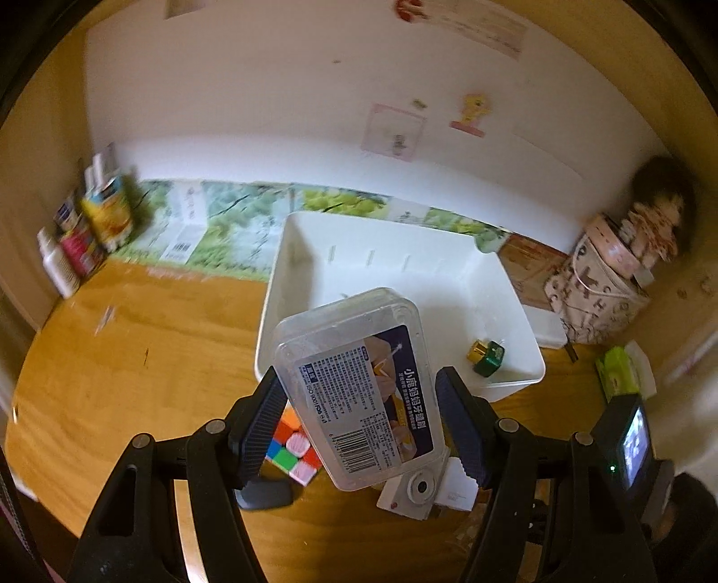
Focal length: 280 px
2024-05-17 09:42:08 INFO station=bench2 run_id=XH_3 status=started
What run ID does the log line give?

The run ID is XH_3.

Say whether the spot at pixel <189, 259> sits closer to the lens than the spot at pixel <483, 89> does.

no

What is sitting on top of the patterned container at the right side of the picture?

A dark-haired doll

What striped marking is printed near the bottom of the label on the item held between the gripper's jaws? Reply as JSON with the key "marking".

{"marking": "barcode"}

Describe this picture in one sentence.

A black two-jawed gripper holds a clear plastic container with a printed label over a wooden table, with an open white bin behind it and various small items around.

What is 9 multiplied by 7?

63

